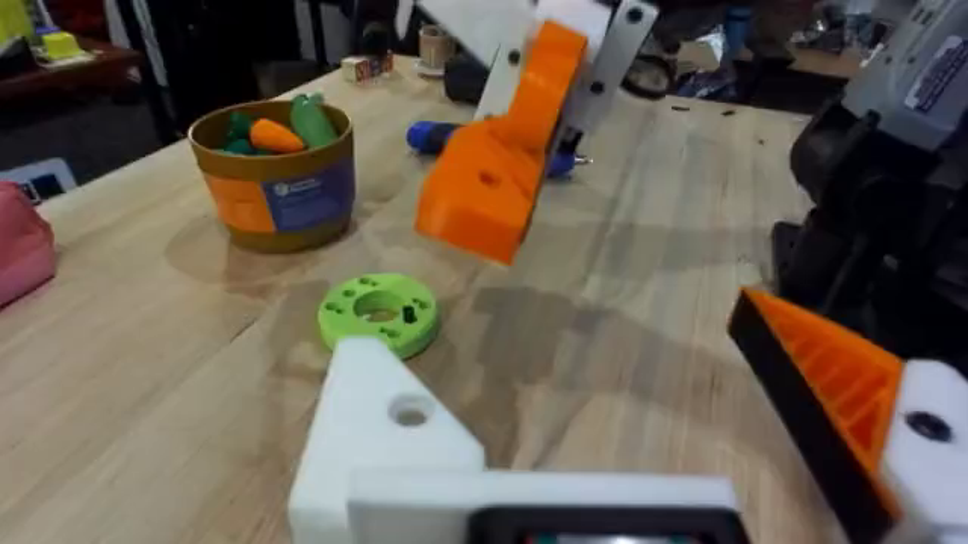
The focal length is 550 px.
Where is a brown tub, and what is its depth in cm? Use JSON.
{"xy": [277, 174], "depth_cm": 44.6}
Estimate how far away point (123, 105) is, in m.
3.234
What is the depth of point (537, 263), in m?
0.503
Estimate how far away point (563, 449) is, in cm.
34.2
